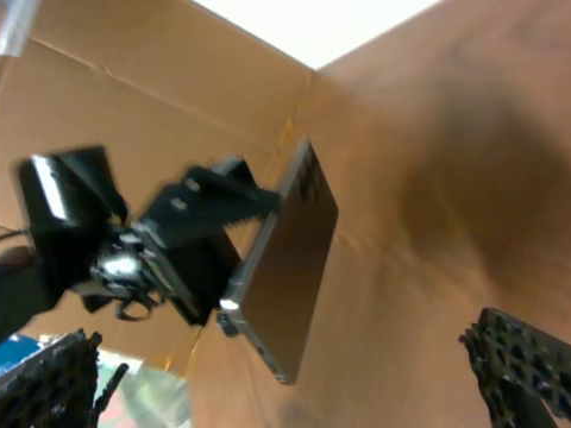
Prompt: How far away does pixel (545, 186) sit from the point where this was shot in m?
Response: 0.280 m

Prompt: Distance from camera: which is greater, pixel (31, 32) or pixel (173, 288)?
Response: pixel (31, 32)

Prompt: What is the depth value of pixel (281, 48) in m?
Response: 0.872 m

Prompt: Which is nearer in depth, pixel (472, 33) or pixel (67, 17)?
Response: pixel (472, 33)

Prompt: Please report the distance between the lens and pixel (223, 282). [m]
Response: 0.308 m

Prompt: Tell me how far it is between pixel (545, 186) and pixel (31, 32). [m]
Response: 0.879 m

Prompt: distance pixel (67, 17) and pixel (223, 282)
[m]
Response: 0.727 m

